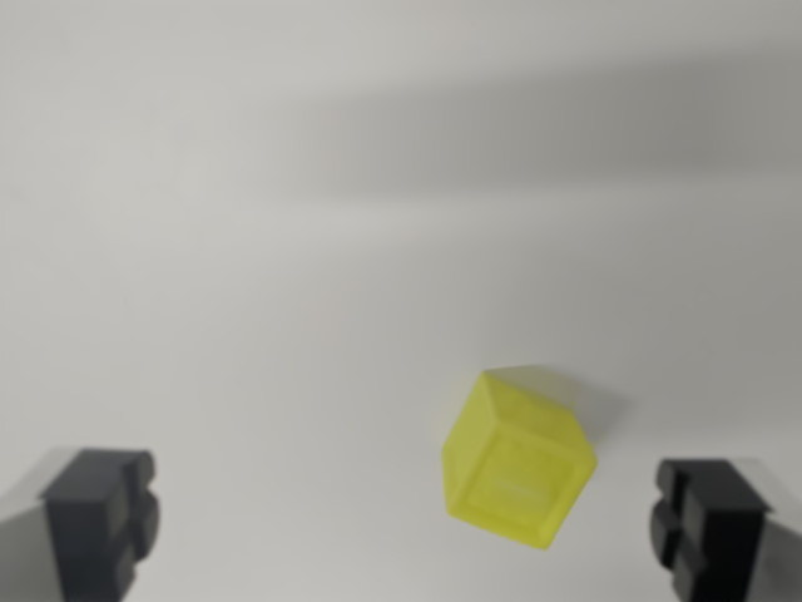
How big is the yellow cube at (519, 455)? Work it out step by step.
Actual size ≈ 7.6 cm
Endpoints: (483, 528), (548, 399)
Size in the image = √((548 - 483)² + (528 - 399)²) = 144 px
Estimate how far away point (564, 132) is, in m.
0.304
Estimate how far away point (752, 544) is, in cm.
9.0
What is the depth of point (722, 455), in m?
0.358
